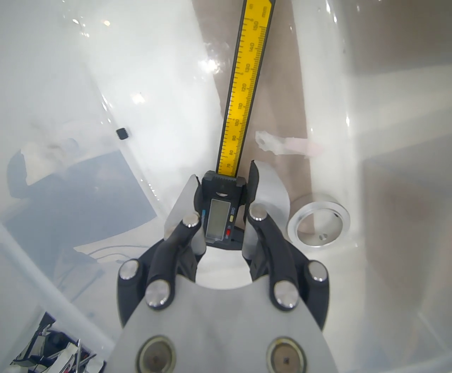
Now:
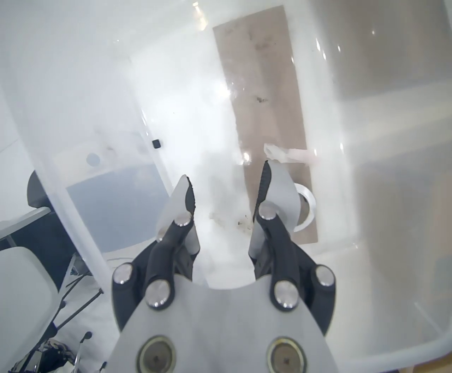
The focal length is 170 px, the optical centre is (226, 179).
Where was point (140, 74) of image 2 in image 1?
[95, 43]
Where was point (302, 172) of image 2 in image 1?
[300, 166]
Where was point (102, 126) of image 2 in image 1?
[56, 113]
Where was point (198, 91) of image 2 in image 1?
[171, 64]
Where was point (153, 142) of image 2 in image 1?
[117, 131]
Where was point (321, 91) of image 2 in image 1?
[328, 64]
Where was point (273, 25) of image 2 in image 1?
out of view
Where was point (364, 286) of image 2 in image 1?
[359, 281]
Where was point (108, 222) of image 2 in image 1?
[80, 224]
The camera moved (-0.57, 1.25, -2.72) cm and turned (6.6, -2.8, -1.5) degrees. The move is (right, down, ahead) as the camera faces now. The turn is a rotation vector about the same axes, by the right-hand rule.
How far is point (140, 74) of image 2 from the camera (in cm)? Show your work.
In image 1: (95, 43)
Lens distortion: too large to triangulate
Estimated depth ≈ 15.4 cm
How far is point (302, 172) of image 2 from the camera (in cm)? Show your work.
In image 1: (300, 166)
Lens distortion: small
Corrected for the turn = (300, 166) rotated by (-6.6, 2.8, 1.5) degrees = (310, 188)
Disparity in y = 188 - 172 = 16 px
Pixels from centre = 188 - 179 = 9 px
Depth = (focal length · move down - pixels from centre · move ahead) / disparity = (170 · 1.25 - 9 · (-2.72)) / 16 = (212.5 - (-24.48)) / 16 = 236.98 / 16 = 14.8 cm
